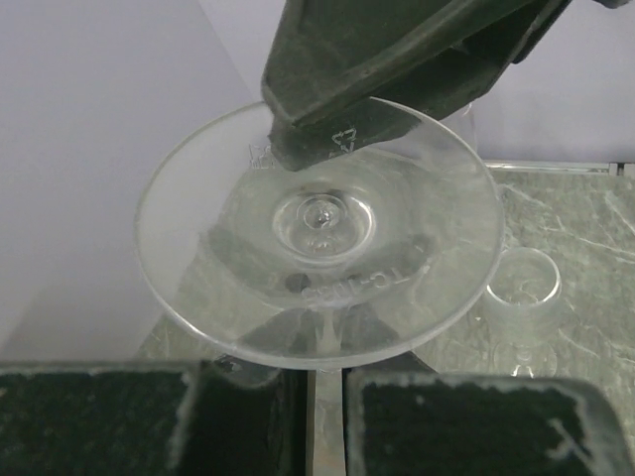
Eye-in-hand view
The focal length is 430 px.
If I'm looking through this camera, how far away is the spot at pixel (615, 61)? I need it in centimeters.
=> 49.8 centimeters.
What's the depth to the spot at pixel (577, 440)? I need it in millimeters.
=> 29 millimeters.
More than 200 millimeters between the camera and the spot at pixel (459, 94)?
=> No.
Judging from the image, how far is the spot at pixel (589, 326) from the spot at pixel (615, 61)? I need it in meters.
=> 0.329 meters.
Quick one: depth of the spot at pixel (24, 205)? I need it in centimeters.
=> 54.8 centimeters.
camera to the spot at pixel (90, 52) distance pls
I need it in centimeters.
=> 58.8 centimeters.
